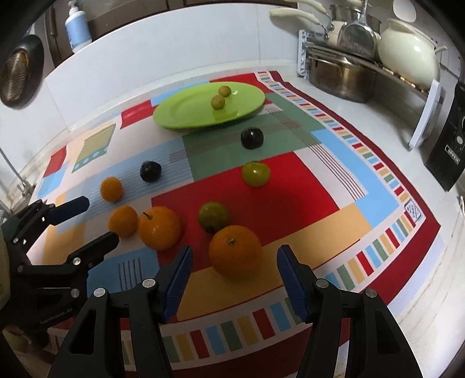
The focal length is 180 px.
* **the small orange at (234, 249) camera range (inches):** 5
